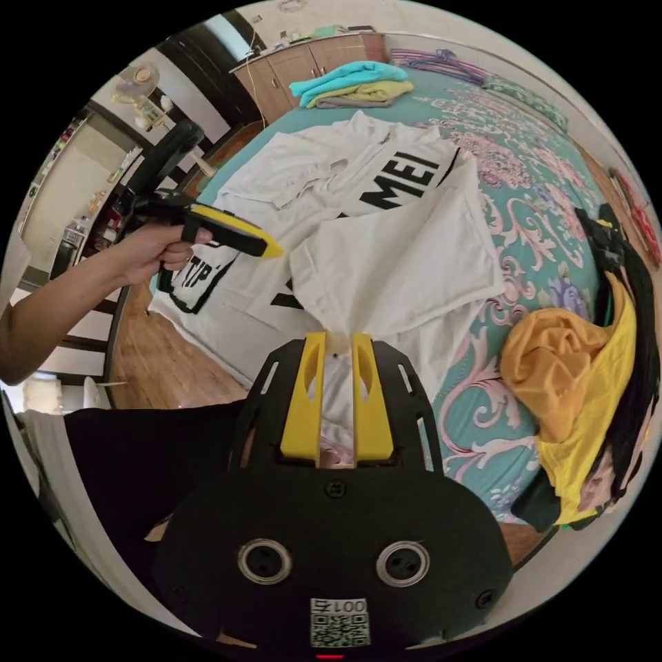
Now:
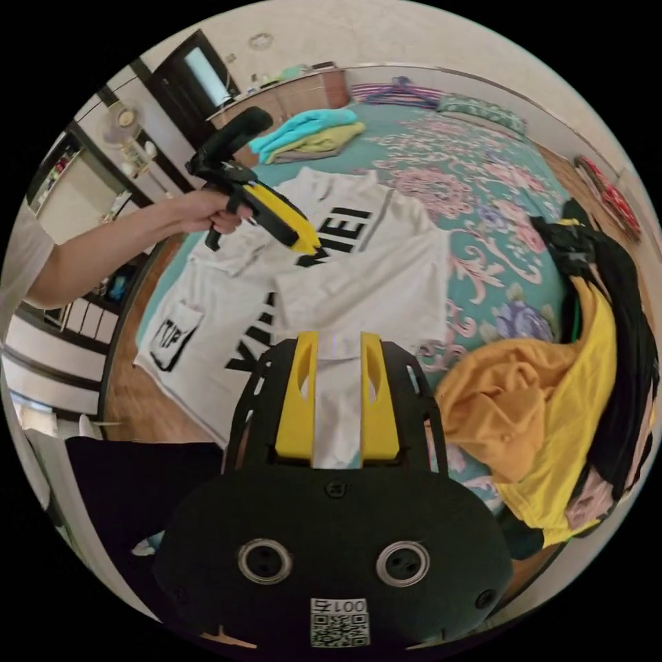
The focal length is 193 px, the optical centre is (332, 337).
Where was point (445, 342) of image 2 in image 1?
[511, 299]
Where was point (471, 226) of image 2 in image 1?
[529, 200]
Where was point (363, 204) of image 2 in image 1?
[429, 154]
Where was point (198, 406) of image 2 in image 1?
[234, 350]
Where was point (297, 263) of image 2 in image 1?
[360, 198]
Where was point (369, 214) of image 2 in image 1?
[437, 165]
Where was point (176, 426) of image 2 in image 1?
[186, 382]
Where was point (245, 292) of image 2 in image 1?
[294, 224]
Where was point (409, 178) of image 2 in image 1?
[469, 141]
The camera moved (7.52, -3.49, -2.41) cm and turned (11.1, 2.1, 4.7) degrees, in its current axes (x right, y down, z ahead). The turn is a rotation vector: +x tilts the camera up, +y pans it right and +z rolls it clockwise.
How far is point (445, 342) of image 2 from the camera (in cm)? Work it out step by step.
In image 1: (511, 299)
Lens distortion: too large to triangulate
Depth by eye ≈ 21.5 cm
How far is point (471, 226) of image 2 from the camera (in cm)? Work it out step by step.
In image 1: (529, 200)
Lens distortion: too large to triangulate
Depth by eye ≈ 25.2 cm
